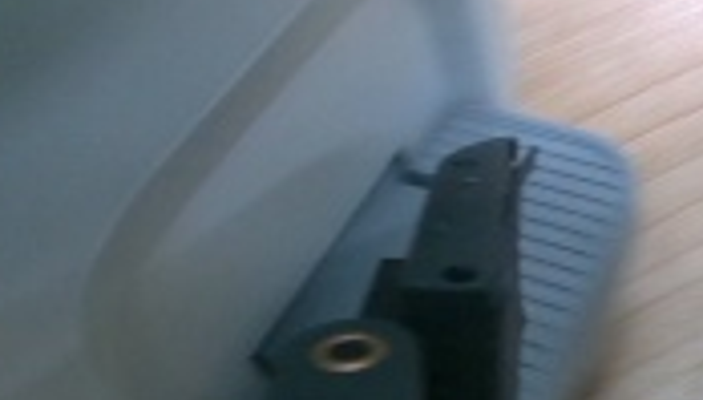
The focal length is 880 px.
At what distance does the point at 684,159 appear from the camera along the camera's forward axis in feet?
0.54

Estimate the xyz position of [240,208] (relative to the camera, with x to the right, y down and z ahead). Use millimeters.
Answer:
(-13, 1, 117)

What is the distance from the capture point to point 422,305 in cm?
7.6

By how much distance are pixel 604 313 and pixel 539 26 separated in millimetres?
78

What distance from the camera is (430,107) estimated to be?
0.15 meters

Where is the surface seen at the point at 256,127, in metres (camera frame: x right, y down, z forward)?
(-0.011, -0.009, 0.112)

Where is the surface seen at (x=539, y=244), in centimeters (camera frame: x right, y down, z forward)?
(3.2, 0.8, 14.5)

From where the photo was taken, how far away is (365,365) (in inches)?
2.78

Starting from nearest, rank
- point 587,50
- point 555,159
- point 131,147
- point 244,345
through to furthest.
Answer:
point 131,147 < point 244,345 < point 555,159 < point 587,50

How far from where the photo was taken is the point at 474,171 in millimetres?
98

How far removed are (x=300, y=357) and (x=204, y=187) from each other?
41 mm

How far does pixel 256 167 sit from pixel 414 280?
44mm

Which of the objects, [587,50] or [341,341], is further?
[587,50]

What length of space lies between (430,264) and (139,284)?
0.04 metres

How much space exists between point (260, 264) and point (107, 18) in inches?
1.92

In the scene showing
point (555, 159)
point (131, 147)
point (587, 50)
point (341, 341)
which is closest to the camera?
point (341, 341)

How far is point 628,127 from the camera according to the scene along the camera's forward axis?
174 mm

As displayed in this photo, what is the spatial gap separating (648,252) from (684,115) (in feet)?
0.11

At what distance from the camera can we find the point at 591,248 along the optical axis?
0.472 ft

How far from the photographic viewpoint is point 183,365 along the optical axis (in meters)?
0.12

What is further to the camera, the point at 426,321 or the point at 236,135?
the point at 236,135

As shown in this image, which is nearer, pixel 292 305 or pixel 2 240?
pixel 2 240

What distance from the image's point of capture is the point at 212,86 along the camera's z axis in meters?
0.10
